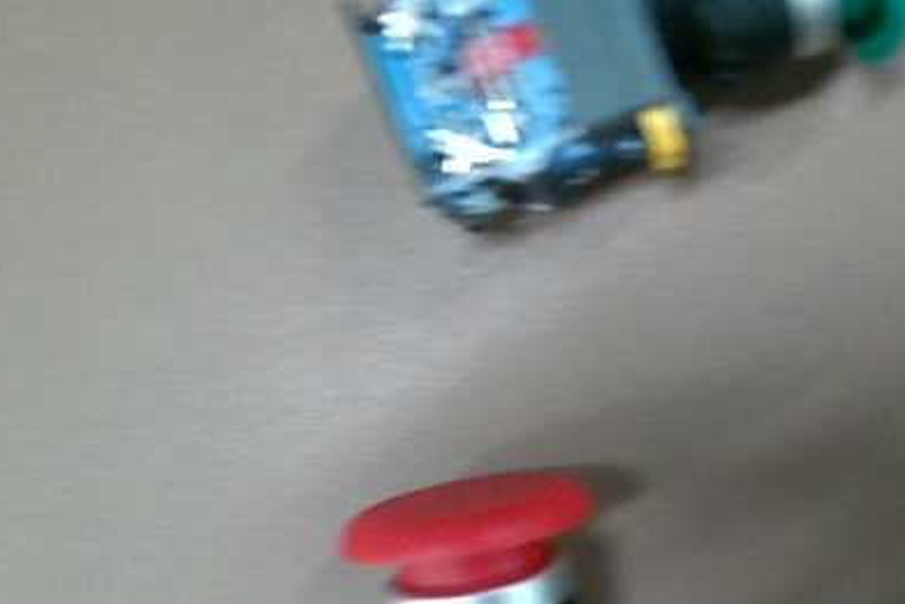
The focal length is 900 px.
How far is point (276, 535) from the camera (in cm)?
15.9
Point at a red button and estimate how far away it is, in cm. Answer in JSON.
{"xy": [461, 535], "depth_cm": 12.9}
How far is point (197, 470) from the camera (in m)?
0.159
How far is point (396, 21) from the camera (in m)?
0.127
